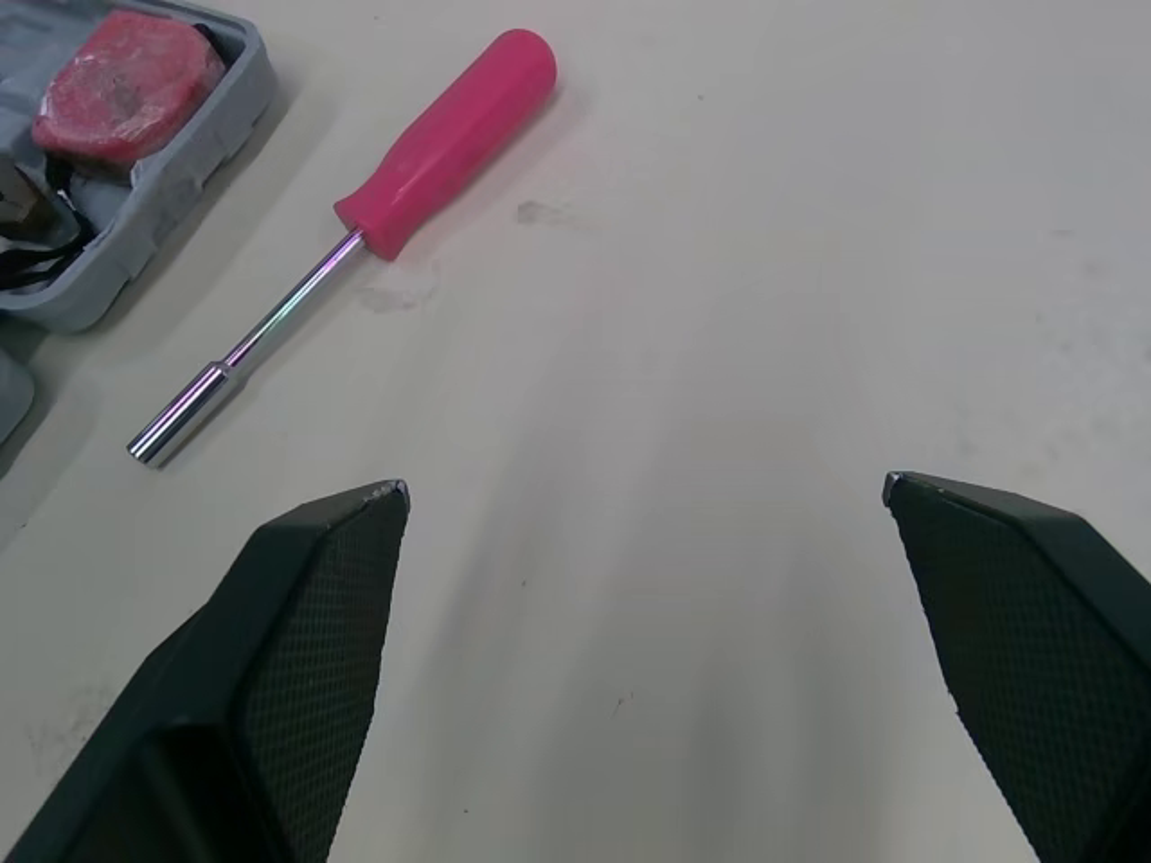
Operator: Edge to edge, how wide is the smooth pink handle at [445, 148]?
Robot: About 2.4 cm.
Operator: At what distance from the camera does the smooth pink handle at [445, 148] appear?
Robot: About 21.7 cm.
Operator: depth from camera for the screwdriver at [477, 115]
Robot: About 22.0 cm.
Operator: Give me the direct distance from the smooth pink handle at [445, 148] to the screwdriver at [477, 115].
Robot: About 1.5 cm.
